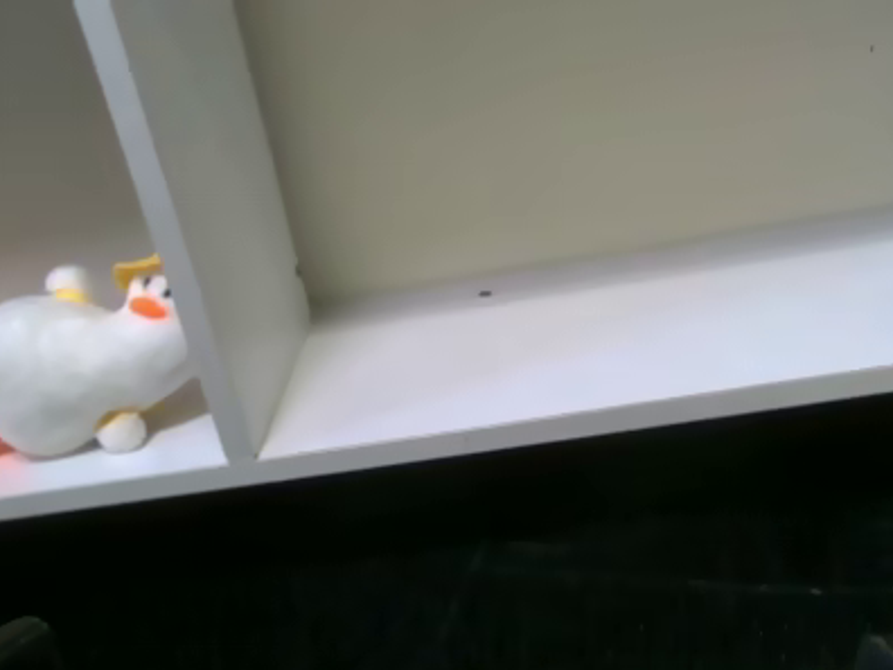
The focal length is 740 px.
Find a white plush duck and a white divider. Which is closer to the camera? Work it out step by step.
White plush duck: pixel (73, 364), depth: about 32.8 cm
White divider: pixel (163, 43), depth: about 28.1 cm
Compare the depths: 28.1 < 32.8
Closer to the camera: white divider
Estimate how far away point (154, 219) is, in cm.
26.9
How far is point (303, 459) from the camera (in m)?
0.32
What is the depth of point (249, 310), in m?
0.34
